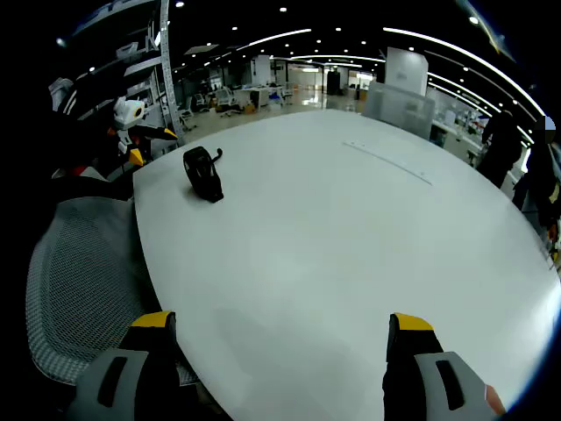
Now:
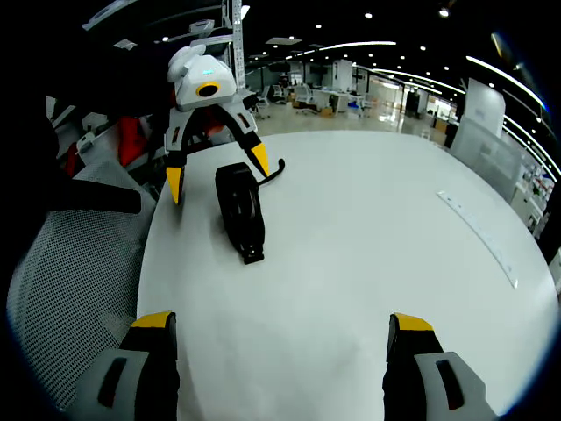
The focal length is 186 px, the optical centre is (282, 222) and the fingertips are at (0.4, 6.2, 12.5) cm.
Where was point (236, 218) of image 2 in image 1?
[202, 177]
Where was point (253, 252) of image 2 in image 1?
[218, 195]
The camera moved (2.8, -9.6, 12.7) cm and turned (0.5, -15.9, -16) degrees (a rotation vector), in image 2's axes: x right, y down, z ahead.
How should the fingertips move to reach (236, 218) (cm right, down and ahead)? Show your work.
In image 1: (202, 177)
Lens distortion: too large to triangulate
Depth by eye ≈ 21.1 cm
Right of the camera ≈ -5.4 cm
Down from the camera ≈ -0.4 cm
Offset = (right, down, depth) - fingertips = (-5.4, -0.4, 21.1) - (0.4, 6.2, 12.5) = (-5.8, -6.6, 8.6) cm
Between the fingers? no
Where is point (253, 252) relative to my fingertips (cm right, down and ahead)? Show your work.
In image 1: (218, 195)
Lens distortion: small
Corrected for the turn = (218, 195) rotated by (-0.5, 15.9, 16) degrees = (280, 189)
Disparity in y = 189 - 252 = -63 px
Pixels from centre = 189 - 222 = -33 px
Depth = (focal length * move down - pixels from centre * move ahead) / disparity = (186 * (-9.6) - (-33) * 12.7) / (-63) = (-1785.6 - (-419.1)) / (-63) = -1366.5 / (-63) = 21.7 cm
Right of the camera = (x - centre x) * depth / focal length = (253 - 282) * 21.7 / 186 = -3.4 cm
Down from the camera = (y - centre y) * depth / focal length = (252 - 222) * 21.7 / 186 = 3.5 cm
Offset = (right, down, depth) - fingertips = (-3.4, 3.5, 21.7) - (0.4, 6.2, 12.5) = (-3.8, -2.7, 9.2) cm
Between the fingers? no
